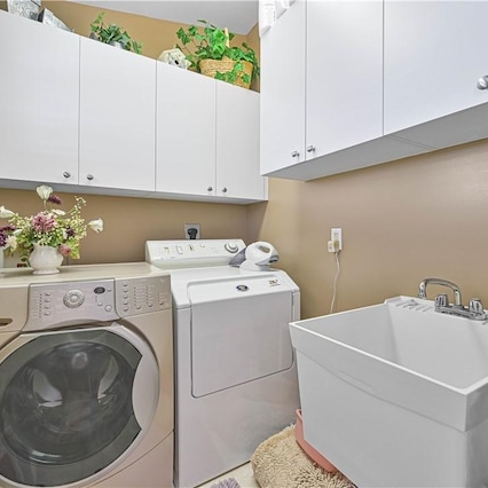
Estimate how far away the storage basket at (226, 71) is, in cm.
201.8
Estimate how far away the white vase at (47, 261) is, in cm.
134.0
